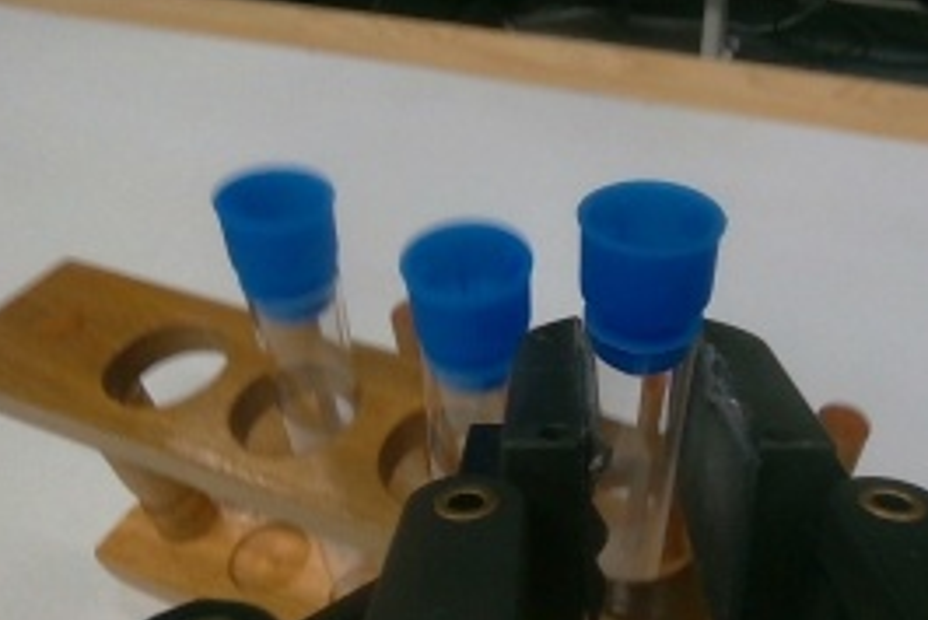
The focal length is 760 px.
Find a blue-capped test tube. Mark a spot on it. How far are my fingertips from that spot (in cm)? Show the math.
Where the fingertips would meet: at (619, 389), depth ≈ 11.2 cm
Blue-capped test tube: at (471, 260), depth ≈ 9.2 cm
Ahead = object depth - fingertip depth = 9.2 - 11.2 = -2.0 cm
Right of the fingertips ≈ -1.9 cm
Down from the fingertips ≈ -1.7 cm
Distance = √(ahead² + right² + down²) = √((-2.0)² + (-1.9)² + (-1.7)²) = 3.2 cm
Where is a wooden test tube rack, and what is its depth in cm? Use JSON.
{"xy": [50, 359], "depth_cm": 14.2}
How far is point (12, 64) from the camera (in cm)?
44.0
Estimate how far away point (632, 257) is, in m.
0.07
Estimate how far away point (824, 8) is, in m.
1.91
